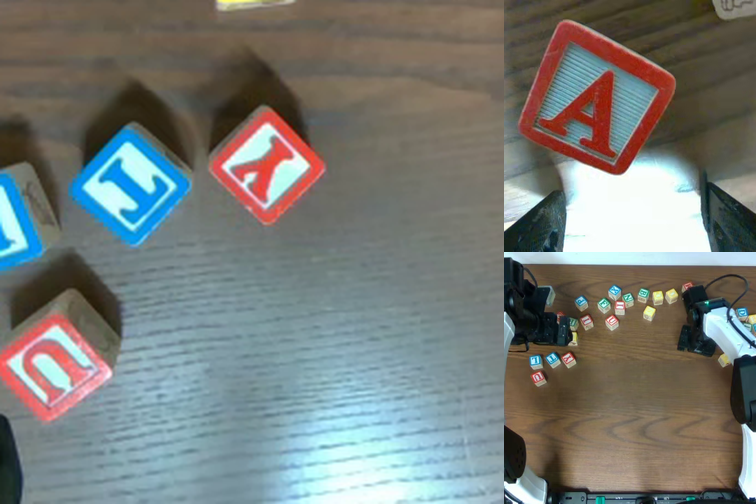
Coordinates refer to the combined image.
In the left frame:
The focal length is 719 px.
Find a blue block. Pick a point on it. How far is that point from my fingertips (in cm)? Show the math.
Where the fingertips would meet: pixel (348, 458), depth ≈ 9.5 cm
Blue block: pixel (130, 184), depth ≈ 24.0 cm
Ahead = object depth - fingertip depth = 24.0 - 9.5 = 14.5 cm
Right of the fingertips ≈ -7.5 cm
Down from the fingertips ≈ -4.1 cm
Straight-line distance = √(ahead² + right² + down²) = √(14.5² + (-7.5)² + (-4.1)²) = 16.8 cm
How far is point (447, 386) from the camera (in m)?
0.311
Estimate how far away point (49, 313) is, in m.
0.245
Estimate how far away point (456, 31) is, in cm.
28.4
